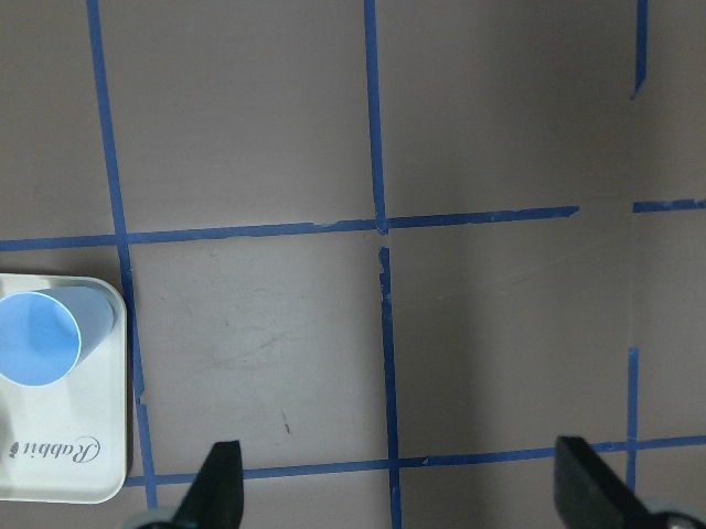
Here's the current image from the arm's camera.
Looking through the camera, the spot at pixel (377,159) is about 0.467 m away.
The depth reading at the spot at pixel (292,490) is 0.510 m.
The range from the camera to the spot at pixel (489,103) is 0.463 m.
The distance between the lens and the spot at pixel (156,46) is 0.447 m.
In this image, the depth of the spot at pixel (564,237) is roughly 0.483 m.
